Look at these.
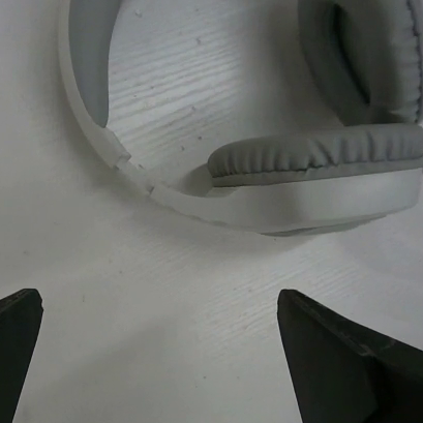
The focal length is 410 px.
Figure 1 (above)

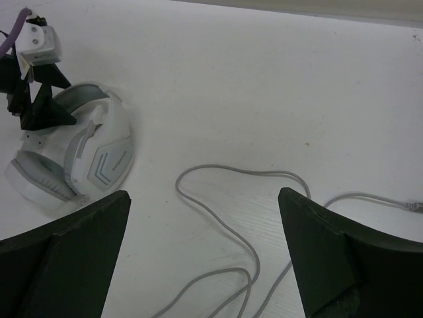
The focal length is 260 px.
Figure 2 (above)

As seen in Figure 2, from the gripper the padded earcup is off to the left.
